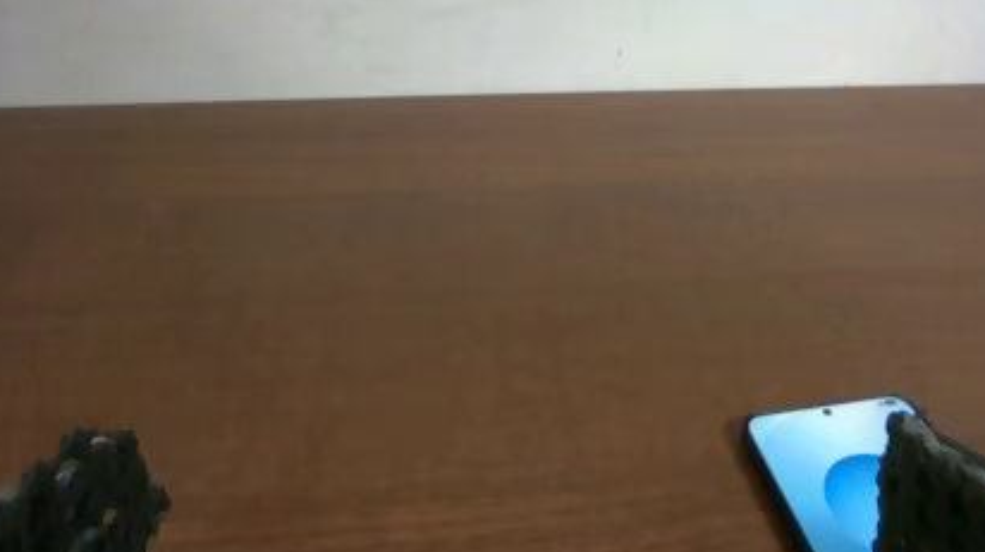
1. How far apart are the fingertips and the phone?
Close to 25.0 centimeters.
